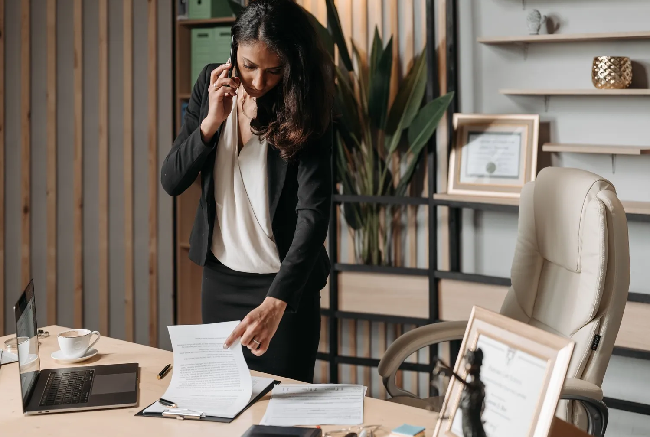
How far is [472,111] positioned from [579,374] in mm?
1749

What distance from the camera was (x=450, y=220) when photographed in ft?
10.2

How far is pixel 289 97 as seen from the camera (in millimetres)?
1695

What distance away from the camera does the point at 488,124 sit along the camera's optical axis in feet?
9.65

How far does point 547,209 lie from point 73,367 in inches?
52.5

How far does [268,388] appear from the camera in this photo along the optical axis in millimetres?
1520

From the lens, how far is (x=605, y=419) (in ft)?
5.13

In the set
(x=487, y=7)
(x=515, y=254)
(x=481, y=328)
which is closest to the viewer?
(x=481, y=328)

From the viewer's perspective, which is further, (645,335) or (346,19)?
(346,19)

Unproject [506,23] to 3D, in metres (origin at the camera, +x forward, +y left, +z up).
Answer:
(2.99, -0.83, 0.89)

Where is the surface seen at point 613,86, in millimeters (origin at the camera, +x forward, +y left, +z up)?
(2640, -1162, 529)

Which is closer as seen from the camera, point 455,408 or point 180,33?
point 455,408

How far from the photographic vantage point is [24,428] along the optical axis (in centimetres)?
133

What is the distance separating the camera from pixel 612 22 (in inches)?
108

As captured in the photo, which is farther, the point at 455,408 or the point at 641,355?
the point at 641,355

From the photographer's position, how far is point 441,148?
316 cm

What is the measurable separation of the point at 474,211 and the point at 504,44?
0.78 metres

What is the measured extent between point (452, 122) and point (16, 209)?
2488mm

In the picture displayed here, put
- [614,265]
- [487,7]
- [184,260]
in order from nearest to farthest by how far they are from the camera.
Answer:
[614,265]
[487,7]
[184,260]

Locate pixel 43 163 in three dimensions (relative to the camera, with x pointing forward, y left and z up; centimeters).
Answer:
(372, 160, 31)

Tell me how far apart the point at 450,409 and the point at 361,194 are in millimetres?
2096

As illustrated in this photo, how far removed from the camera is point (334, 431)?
4.25 feet

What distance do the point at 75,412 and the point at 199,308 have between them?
2.29 metres
